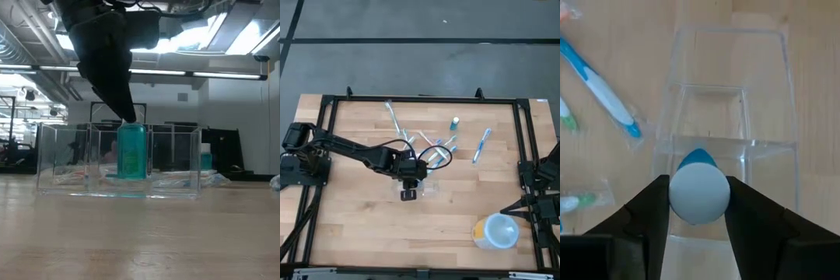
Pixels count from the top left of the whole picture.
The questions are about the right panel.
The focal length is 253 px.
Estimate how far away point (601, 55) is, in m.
0.212
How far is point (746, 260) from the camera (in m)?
0.079
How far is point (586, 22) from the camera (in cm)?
21.6
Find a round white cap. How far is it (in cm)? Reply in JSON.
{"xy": [698, 193], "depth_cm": 9.1}
